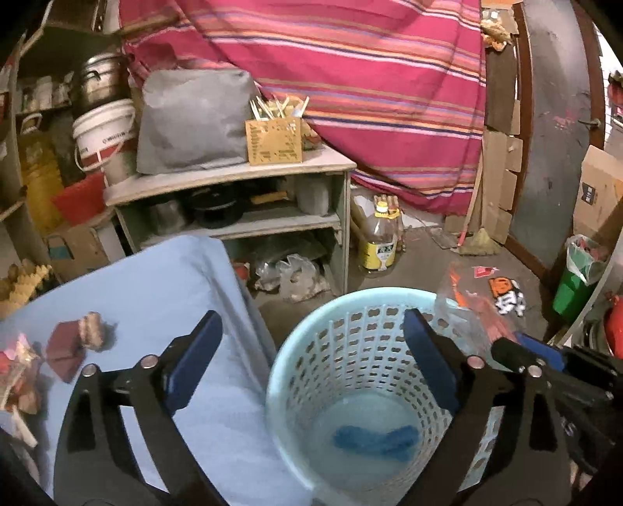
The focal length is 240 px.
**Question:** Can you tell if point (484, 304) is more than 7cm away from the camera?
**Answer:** yep

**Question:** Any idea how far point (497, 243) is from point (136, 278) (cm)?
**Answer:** The distance is about 174.6cm.

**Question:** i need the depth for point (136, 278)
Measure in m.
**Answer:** The camera is 0.322m from point (136, 278).

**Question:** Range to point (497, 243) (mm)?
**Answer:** Looks like 1219mm.

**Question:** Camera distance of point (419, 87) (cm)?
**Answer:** 83.7cm or so.

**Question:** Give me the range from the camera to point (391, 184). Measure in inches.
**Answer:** I'd say 44.2in.

